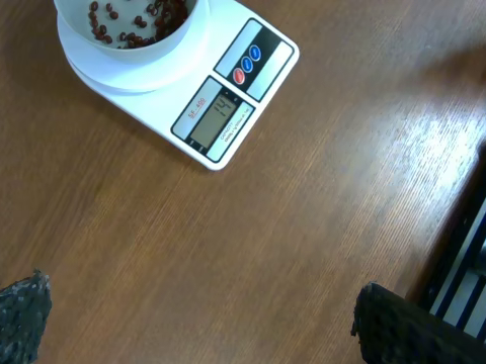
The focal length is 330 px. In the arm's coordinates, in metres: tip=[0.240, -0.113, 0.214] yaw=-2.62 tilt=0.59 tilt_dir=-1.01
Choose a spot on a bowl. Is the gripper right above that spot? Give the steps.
Bowl: at (157, 51)
Where the gripper would land: (213, 249)
Gap right in the picture ≈ -0.047 m
Gap up in the picture ≈ 0.165 m
Picture right, in the arm's axes = (cos(yaw), sin(yaw)) = (cos(-2.62), sin(-2.62)) = (-0.867, -0.498)
Picture up, in the arm's axes = (-sin(yaw), cos(yaw)) = (0.498, -0.867)
Move = gap right × picture right + gap up × picture up = -0.047 × (-0.867, -0.498) + 0.165 × (0.498, -0.867) = (0.123, -0.120) m
Goal = tip + move = (0.240, -0.113) + (0.123, -0.120) = (0.363, -0.233) m
Length of the move = √(0.123² + (-0.120)²) = 0.172 m
Lined up (within 0.02 m)? 0.172 ≥ 0.02, so no
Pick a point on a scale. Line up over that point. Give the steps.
Scale: at (197, 94)
Where the gripper would land: (213, 249)
Gap right in the picture ≈ -0.016 m
Gap up in the picture ≈ 0.147 m
Picture right, in the arm's axes = (cos(yaw), sin(yaw)) = (cos(-2.62), sin(-2.62)) = (-0.867, -0.498)
Picture up, in the arm's axes = (-sin(yaw), cos(yaw)) = (0.498, -0.867)
Move = gap right × picture right + gap up × picture up = -0.016 × (-0.867, -0.498) + 0.147 × (0.498, -0.867) = (0.087, -0.119) m
Goal = tip + move = (0.240, -0.113) + (0.087, -0.119) = (0.327, -0.232) m
Length of the move = √(0.087² + (-0.119)²) = 0.147 m
Lined up already (within 0.02 m)? 0.147 ≥ 0.02, so no
